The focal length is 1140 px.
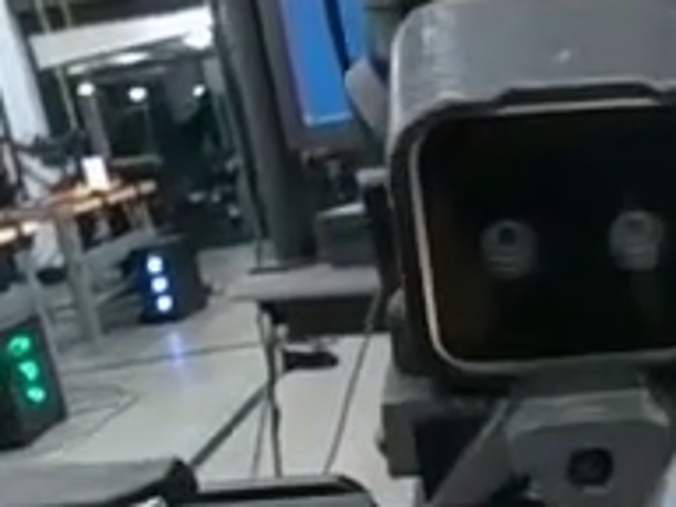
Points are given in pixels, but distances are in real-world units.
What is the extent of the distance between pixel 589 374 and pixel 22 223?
5.960 meters

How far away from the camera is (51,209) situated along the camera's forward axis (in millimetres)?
6084

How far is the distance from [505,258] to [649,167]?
0.94 inches

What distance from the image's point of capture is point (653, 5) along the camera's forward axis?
165 millimetres

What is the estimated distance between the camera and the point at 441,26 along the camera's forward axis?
0.546ft

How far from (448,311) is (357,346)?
1.048 meters

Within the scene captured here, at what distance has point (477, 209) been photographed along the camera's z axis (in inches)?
6.16

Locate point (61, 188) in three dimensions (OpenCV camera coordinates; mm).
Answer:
(-1320, -298, 6144)

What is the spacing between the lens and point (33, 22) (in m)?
6.260

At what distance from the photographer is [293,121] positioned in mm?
1093

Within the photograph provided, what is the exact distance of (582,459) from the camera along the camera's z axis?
0.159m

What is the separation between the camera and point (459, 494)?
163mm

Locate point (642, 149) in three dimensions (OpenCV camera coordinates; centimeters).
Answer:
(4.0, -1.4, 14.9)

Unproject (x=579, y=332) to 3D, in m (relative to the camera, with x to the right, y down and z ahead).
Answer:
(0.036, 0.011, 0.166)

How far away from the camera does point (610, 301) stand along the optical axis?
0.536ft
